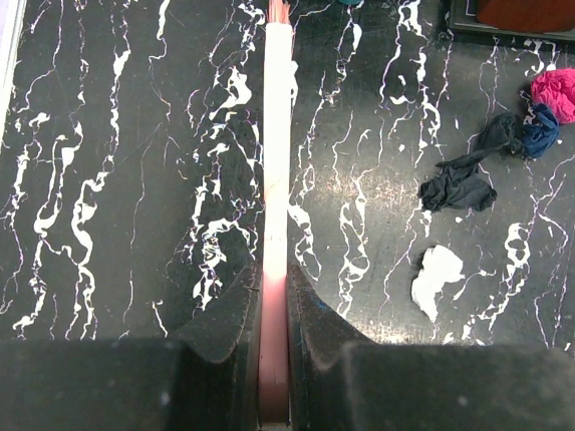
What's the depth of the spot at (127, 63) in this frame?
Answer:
About 40.2 cm from the camera.
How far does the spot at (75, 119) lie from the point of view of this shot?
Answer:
The spot at (75, 119) sits about 40.1 cm away.
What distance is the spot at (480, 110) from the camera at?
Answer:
Estimated at 39.4 cm.
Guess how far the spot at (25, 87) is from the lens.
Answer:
Roughly 40.4 cm.
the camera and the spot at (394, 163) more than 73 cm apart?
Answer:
No
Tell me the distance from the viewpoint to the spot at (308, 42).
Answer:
Looks like 40.0 cm.
